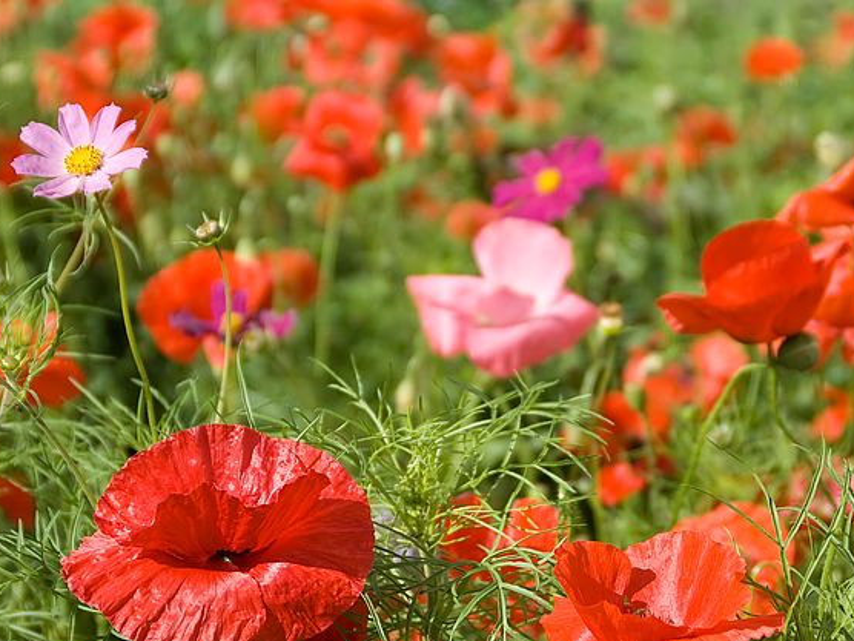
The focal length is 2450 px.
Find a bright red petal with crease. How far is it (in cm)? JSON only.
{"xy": [166, 600], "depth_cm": 56.8}
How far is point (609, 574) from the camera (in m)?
0.61
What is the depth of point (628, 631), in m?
0.59
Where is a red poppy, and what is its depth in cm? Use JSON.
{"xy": [225, 544], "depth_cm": 58.8}
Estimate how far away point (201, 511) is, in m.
0.58
